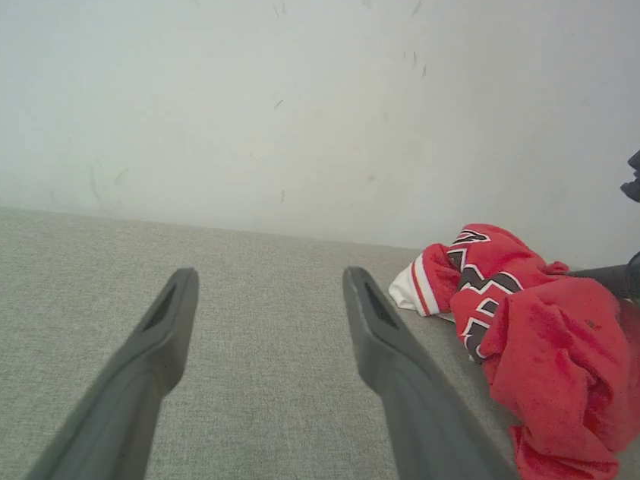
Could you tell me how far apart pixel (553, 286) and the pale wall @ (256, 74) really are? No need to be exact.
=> About 390 mm.
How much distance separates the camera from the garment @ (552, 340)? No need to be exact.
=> About 215 mm.
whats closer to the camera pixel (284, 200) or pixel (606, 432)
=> Pixel (606, 432).
